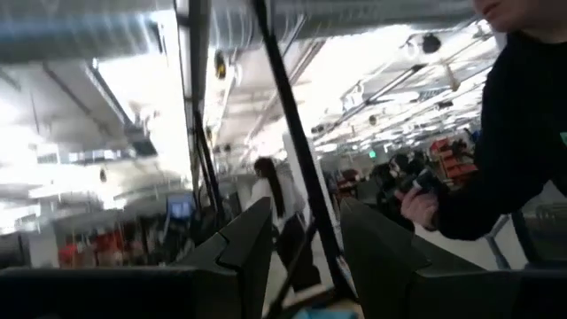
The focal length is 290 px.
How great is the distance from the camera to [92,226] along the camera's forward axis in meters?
4.939

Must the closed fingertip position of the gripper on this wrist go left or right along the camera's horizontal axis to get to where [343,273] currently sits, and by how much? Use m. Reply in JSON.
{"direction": "right", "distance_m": 0.153}

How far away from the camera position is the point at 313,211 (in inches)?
33.00

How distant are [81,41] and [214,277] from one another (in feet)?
10.048

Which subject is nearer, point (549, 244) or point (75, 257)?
point (549, 244)

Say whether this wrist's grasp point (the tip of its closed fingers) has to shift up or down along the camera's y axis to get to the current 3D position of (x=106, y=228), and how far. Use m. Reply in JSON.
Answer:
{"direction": "down", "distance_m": 1.128}

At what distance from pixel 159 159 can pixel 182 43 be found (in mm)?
3740

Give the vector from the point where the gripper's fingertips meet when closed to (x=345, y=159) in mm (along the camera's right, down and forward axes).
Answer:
(1146, -81, 5455)

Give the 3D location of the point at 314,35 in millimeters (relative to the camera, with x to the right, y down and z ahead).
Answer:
(340, -1457, 3278)

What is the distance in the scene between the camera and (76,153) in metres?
4.807

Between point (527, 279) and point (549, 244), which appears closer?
point (527, 279)

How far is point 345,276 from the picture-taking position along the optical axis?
80.2 centimetres

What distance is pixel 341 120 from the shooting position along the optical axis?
222.91 inches

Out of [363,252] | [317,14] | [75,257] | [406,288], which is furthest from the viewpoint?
[75,257]

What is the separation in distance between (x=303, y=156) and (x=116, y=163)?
5.375 metres

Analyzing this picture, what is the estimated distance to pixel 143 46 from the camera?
2.584m

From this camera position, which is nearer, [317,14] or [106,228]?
[317,14]

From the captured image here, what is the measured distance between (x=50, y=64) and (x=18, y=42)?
258 millimetres

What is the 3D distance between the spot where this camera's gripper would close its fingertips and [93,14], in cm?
287.7

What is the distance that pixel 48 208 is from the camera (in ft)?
16.037

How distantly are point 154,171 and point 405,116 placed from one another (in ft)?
15.883

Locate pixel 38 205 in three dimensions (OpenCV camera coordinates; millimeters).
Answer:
(-4228, 734, 4868)

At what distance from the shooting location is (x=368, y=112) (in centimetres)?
562.1

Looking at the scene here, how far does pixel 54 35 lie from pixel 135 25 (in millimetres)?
616

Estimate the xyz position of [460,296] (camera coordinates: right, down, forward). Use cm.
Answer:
(2.8, 2.1, 4.6)

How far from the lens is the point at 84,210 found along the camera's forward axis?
4.971 metres

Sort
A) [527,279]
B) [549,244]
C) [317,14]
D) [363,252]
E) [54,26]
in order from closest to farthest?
[527,279]
[363,252]
[549,244]
[54,26]
[317,14]
